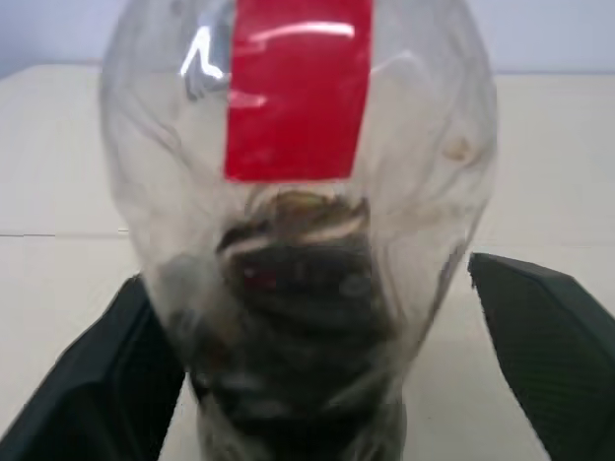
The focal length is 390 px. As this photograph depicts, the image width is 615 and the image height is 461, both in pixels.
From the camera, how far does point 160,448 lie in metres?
0.07

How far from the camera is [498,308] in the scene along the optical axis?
0.09 metres

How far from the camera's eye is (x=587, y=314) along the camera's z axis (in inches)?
2.55

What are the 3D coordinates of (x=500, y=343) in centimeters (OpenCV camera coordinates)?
(4.2, 2.5, 8.4)

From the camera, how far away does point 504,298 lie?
8.3cm

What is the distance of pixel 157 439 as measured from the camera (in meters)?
0.07

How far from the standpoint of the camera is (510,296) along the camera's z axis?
80 mm

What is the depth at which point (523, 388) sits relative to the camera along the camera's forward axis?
7.5 centimetres

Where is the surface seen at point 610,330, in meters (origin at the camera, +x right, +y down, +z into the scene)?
(0.050, 0.016, 0.063)

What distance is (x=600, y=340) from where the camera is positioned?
0.198 feet

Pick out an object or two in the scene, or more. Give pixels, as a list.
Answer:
- red label strip (298, 88)
